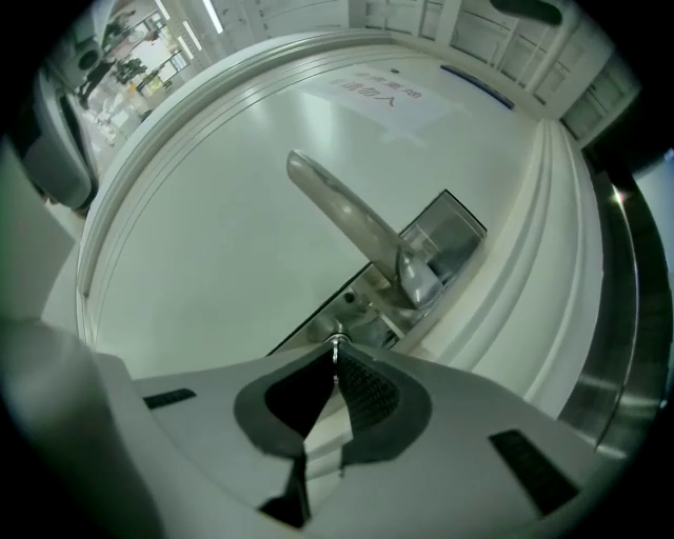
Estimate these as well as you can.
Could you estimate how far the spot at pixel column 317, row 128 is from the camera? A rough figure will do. 193 mm
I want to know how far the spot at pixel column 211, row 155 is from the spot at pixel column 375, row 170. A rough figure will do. 292 mm
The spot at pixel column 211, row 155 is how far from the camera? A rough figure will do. 209 mm
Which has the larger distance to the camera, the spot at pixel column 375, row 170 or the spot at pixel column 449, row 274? the spot at pixel column 375, row 170
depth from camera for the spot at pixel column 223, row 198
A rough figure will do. 180 mm
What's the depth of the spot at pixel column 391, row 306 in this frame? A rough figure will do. 129 mm
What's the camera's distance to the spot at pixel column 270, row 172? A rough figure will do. 181 mm
